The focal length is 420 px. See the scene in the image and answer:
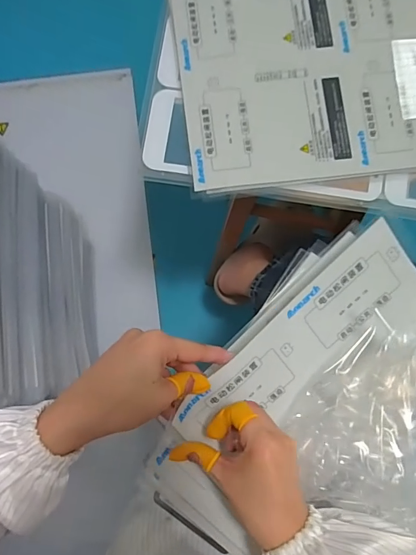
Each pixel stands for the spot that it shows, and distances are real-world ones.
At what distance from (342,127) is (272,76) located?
0.326 ft

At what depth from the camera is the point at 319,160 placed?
0.48m

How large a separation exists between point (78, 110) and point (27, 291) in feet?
2.58

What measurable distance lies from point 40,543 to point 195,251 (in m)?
0.86

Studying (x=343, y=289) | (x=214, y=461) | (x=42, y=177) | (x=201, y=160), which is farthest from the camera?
(x=42, y=177)

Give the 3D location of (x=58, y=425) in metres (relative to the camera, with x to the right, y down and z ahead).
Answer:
(-0.103, 0.103, 0.282)

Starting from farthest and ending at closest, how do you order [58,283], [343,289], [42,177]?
[42,177] → [58,283] → [343,289]

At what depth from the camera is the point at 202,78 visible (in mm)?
514

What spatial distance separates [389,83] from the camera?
1.661ft

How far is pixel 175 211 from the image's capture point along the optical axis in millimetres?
1042

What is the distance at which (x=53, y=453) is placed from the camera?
10.86 inches

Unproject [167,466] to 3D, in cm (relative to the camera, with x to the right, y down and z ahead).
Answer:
(-4.1, 19.0, 40.1)

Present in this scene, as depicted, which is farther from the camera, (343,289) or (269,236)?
(269,236)

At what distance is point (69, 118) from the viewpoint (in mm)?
1308

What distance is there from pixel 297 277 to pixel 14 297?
1.472 ft

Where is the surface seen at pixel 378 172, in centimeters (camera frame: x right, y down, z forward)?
(19.2, -11.4, 48.3)

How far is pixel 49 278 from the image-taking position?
2.659 ft

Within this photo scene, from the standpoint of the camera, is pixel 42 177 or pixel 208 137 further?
pixel 42 177

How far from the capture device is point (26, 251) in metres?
0.73

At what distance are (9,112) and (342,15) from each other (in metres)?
1.01

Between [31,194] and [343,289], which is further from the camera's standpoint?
[31,194]

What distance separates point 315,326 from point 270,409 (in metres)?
0.09

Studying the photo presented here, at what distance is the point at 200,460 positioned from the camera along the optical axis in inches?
13.32
